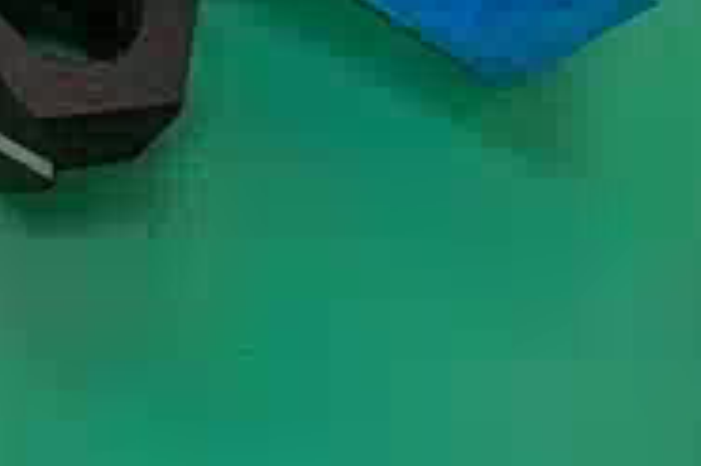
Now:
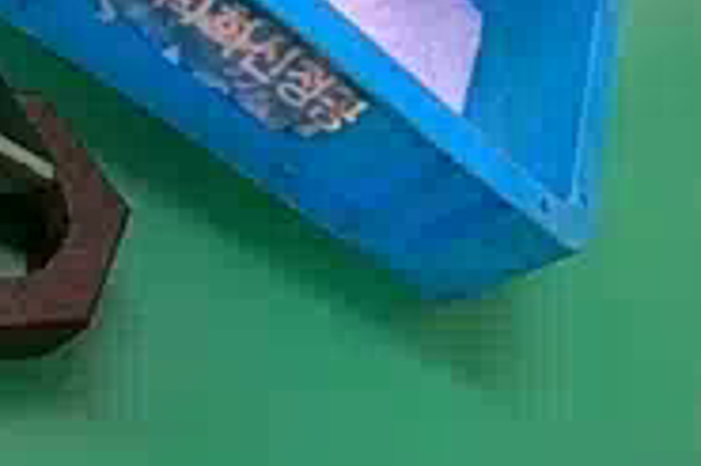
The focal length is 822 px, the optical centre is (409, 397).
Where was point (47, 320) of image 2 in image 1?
[142, 105]
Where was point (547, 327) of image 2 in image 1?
[609, 109]
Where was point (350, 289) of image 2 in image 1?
[414, 77]
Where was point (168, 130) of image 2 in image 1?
out of view
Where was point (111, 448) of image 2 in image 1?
[210, 252]
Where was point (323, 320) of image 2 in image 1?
[393, 111]
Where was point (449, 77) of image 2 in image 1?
out of view
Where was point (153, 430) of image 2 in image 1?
[247, 231]
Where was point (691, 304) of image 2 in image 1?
out of view
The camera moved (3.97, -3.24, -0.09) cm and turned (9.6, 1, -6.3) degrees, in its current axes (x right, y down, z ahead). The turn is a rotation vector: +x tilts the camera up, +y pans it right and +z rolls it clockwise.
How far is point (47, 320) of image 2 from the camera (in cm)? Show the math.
In image 1: (142, 105)
Lens distortion: small
Without the rotation = (142, 105) rotated by (-9.6, -1, 6.3) degrees = (164, 225)
Shift in x = 164 − 47 = 117 px
Pixels from centre = 164 − 409 = -245 px
Depth = (focal length × move right − pixels from centre × move ahead) ÷ shift = (822 × 3.97 − (-245) × (-0.09)) ÷ 117 = (3263.34 − 22.05) ÷ 117 = 3241.29 ÷ 117 = 27.7 cm
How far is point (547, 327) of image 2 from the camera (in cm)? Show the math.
In image 1: (609, 109)
Lens distortion: small
Without the rotation = (609, 109) rotated by (-9.6, -1, 6.3) degrees = (608, 278)
Shift in x = 608 − 547 = 61 px
Pixels from centre = 608 − 409 = 199 px
Depth = (focal length × move right − pixels from centre × move ahead) ÷ shift = (822 × 3.97 − 199 × (-0.09)) ÷ 61 = (3263.34 − (-17.91)) ÷ 61 = 3281.25 ÷ 61 = 53.8 cm
